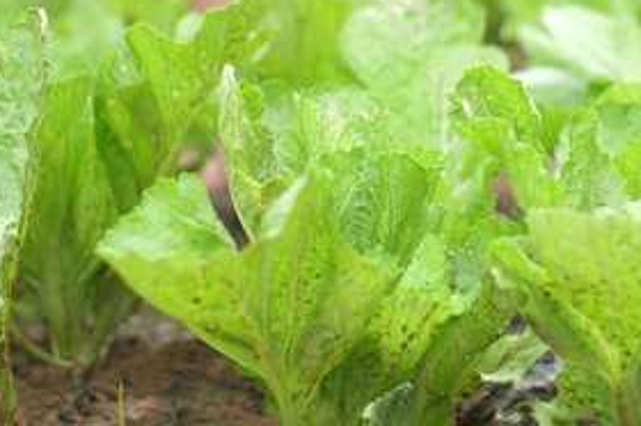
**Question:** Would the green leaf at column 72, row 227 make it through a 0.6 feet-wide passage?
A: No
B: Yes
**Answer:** B

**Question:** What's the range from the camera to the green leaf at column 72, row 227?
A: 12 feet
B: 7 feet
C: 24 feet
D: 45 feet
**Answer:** B

